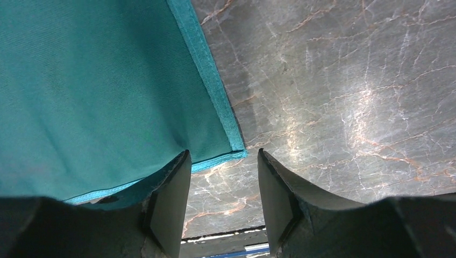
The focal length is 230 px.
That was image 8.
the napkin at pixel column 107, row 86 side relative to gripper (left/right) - Left.
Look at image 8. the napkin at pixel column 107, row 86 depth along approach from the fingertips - 0.010m.
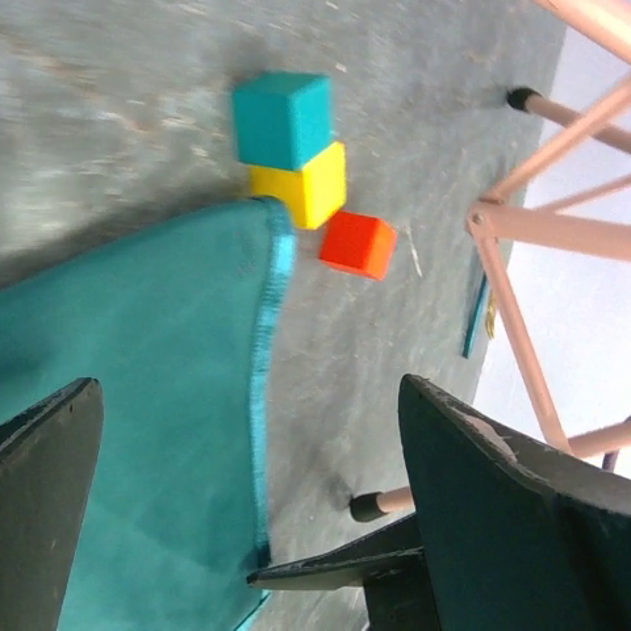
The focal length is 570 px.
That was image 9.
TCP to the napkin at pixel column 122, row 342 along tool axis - 0.025m.
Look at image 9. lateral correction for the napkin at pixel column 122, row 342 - Left.
